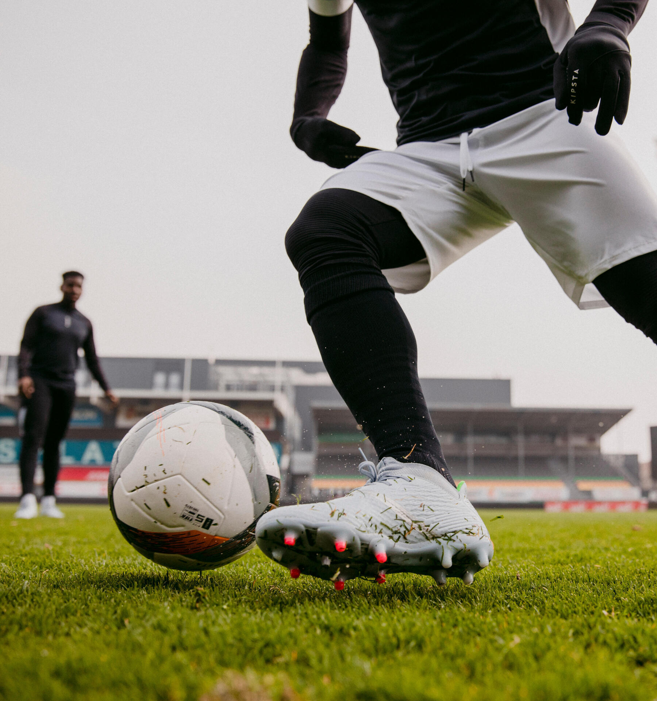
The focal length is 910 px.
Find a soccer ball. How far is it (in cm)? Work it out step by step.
Pixel: (192, 484)
Edges: (133, 546), (253, 424)
Size in the image = sqrt((253 - 133)^2 + (546 - 424)^2) = 171 px
Physical size ≈ 23.2 cm
Depth = focal length * physical size / size in the image = 910 * 23.2 / 171 = 123.5 cm
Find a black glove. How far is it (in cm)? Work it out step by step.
Pixel: (595, 76)
Edges: (596, 24), (596, 130)
Size in the image = 130 - 24 = 106 px
Physical size ≈ 13.8 cm
Depth = focal length * physical size / size in the image = 910 * 13.8 / 106 = 118.5 cm
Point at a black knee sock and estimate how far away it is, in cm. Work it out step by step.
Pixel: (378, 374)
Edges: (343, 298), (452, 483)
Size in the image = sqrt((452 - 343)^2 + (483 - 298)^2) = 215 px
Physical size ≈ 29.0 cm
Depth = focal length * physical size / size in the image = 910 * 29.0 / 215 = 122.7 cm
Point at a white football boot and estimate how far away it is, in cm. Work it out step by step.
Pixel: (381, 529)
Edges: (256, 535), (483, 523)
Size in the image = sqrt((483 - 256)^2 + (535 - 523)^2) = 227 px
Physical size ≈ 27.3 cm
Depth = focal length * physical size / size in the image = 910 * 27.3 / 227 = 109.4 cm
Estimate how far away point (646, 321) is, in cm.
121.7
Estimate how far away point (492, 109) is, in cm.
134.1
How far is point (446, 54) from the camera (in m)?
1.38
